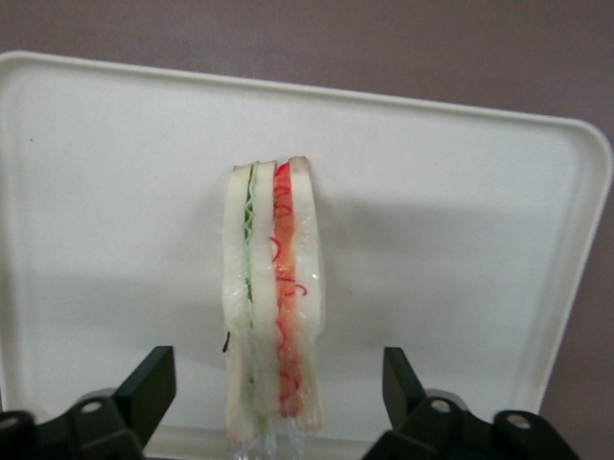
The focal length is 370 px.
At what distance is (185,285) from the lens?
0.817 ft

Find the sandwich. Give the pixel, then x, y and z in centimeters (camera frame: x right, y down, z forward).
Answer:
(273,306), at (-1.7, 3.5, 18.2)

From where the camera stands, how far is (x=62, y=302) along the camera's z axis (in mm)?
251

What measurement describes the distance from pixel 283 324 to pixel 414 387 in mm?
81

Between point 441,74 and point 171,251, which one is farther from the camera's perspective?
point 171,251

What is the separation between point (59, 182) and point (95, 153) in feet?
0.100

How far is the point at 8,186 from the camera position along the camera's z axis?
0.230 meters

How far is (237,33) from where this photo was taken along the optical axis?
212 millimetres

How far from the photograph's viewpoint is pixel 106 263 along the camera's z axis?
244 millimetres

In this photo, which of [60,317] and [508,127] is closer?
[508,127]

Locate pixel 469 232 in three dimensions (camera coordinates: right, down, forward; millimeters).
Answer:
(105, -2, 243)

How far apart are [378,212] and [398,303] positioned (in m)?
0.066

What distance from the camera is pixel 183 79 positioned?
0.217m

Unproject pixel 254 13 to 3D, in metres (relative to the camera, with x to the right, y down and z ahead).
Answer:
(-0.031, -0.126, 0.210)

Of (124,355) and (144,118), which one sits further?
(124,355)

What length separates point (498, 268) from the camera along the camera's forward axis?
250 mm

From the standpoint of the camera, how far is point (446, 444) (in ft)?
0.298

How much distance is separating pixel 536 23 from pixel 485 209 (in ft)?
0.361
